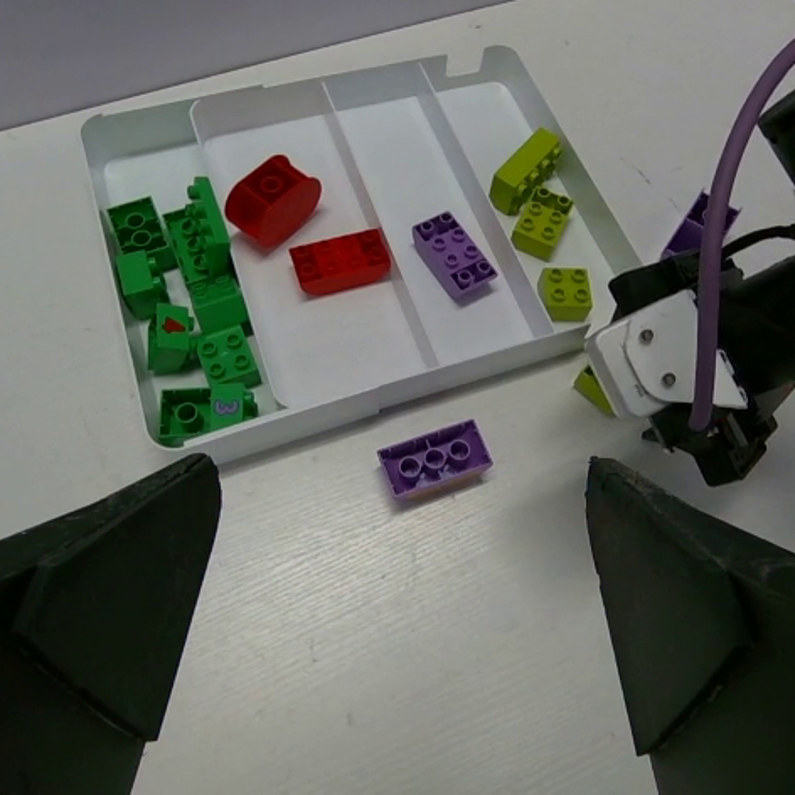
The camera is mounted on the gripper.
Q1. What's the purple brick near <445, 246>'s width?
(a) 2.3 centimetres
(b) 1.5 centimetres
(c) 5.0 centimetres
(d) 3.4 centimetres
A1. (d) 3.4 centimetres

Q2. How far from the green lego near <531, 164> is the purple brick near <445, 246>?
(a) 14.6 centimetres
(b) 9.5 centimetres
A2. (b) 9.5 centimetres

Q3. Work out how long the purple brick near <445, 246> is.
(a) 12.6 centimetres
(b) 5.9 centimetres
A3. (b) 5.9 centimetres

